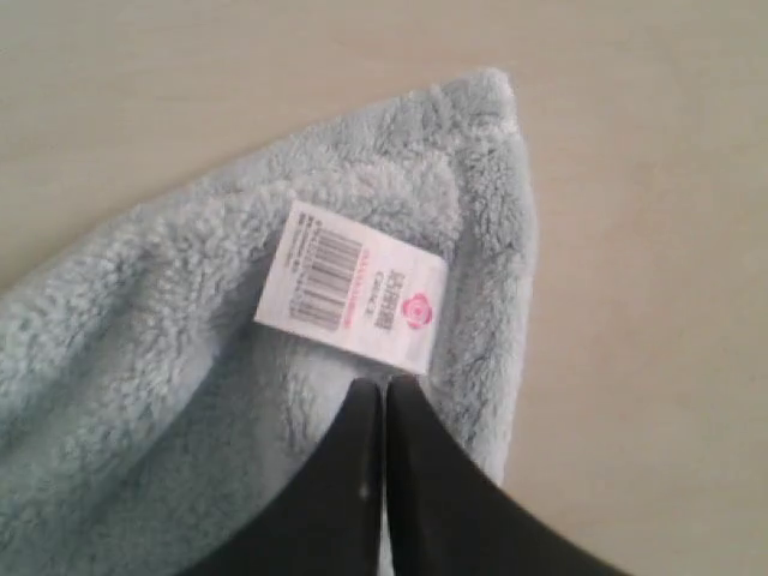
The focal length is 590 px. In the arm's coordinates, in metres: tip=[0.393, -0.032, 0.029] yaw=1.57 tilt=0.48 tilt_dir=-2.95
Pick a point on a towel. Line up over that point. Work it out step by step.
Towel: pixel (423, 165)
Spot straight below the gripper: (389, 400)
Gap right in the image ≈ 0.008 m
Gap up in the image ≈ 0.061 m
Image right, in the arm's axes = (cos(yaw), sin(yaw)) = (cos(1.57), sin(1.57)) = (0.001, 1.000)
Image up, in the arm's axes = (-sin(yaw), cos(yaw)) = (-1.000, 0.001)
Move = gap right × image right + gap up × image up = 0.008 × (0.001, 1.000) + 0.061 × (-1.000, 0.001) = (-0.061, 0.008) m
New position = tip + move = (0.393, -0.032) + (-0.061, 0.008) = (0.332, -0.024) m
Distance to move = √((-0.061)² + 0.008²) = 0.062 m
Already lined up (within 0.02 m)? 0.062 ≥ 0.02, so no
